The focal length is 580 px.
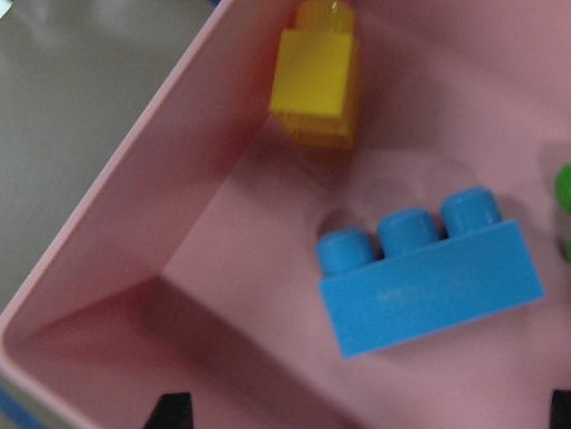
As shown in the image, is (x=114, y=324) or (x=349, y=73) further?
(x=114, y=324)

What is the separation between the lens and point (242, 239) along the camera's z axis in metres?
0.309

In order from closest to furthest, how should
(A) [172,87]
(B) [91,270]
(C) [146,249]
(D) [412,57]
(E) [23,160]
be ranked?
(A) [172,87] → (B) [91,270] → (C) [146,249] → (D) [412,57] → (E) [23,160]

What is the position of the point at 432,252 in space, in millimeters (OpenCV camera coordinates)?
(67, 18, 263)

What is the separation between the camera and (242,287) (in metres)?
0.307

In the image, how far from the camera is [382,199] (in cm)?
30.0

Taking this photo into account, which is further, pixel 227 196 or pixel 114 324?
pixel 227 196

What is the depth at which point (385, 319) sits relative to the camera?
0.867 feet

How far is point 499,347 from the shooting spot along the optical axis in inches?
11.27

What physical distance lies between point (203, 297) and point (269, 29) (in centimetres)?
14.0

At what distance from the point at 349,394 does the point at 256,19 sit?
0.185 meters

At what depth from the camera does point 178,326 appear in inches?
12.24

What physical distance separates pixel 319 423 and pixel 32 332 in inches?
5.66

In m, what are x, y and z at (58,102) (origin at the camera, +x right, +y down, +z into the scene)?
(-0.126, -0.062, 0.332)

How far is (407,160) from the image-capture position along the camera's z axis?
0.984 ft

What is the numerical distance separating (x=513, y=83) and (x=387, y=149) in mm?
74

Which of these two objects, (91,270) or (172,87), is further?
(91,270)

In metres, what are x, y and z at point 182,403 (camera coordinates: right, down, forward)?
(-0.024, 0.044, 0.142)

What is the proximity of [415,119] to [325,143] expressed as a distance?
49 millimetres

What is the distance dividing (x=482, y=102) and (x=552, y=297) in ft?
0.343

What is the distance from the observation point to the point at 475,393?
286 mm

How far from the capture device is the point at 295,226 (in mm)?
306

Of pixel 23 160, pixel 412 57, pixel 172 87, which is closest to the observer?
pixel 172 87
